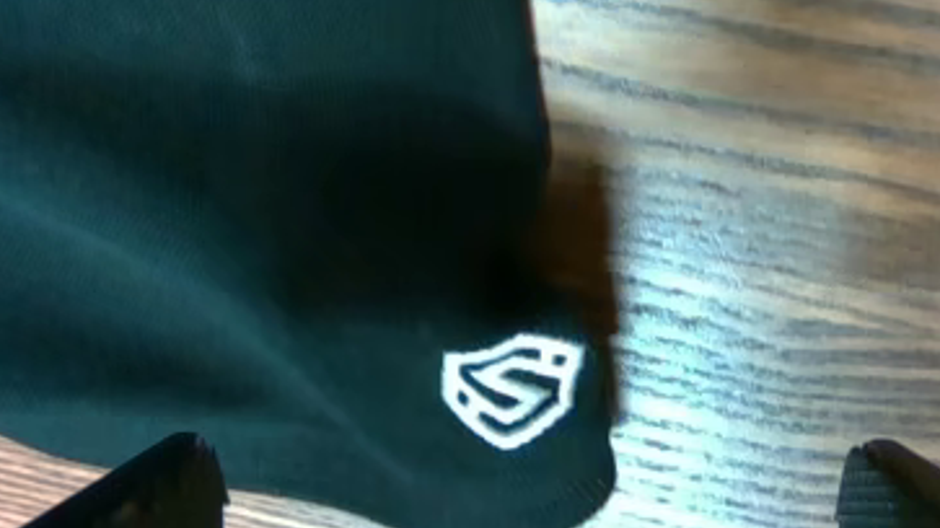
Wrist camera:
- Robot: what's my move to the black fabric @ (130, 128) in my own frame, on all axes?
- left: 6.0 cm, up: 2.5 cm, forward: 4.5 cm
